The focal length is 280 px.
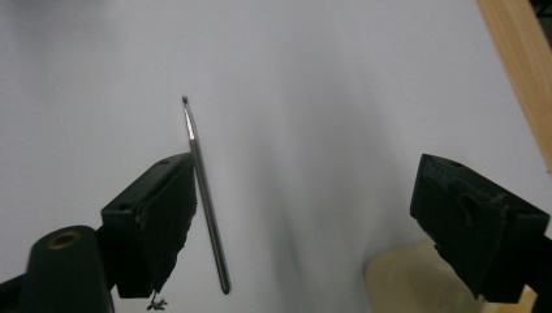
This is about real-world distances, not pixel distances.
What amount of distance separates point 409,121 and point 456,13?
0.14 m

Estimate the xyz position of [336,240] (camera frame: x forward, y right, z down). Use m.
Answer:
(0.221, 0.048, 0.066)

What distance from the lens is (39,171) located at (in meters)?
0.20

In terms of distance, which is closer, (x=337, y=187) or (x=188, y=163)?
(x=188, y=163)

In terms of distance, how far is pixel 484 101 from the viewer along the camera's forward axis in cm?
26.9

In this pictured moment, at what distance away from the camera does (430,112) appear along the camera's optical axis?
0.26 metres

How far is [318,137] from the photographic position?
0.777 ft

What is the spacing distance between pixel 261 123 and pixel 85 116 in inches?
5.25

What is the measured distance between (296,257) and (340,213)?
0.162 ft

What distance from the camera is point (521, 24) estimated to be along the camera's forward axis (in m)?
0.32

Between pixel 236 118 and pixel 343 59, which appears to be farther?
pixel 343 59

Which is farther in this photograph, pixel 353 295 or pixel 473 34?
pixel 473 34

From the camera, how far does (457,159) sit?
252 millimetres

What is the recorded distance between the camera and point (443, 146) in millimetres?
252

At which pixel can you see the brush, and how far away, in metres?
[205,189], 0.213 metres

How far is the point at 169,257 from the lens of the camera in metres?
0.08

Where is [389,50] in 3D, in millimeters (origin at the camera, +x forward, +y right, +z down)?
(265, 108, -99)

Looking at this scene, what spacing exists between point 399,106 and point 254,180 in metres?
0.15
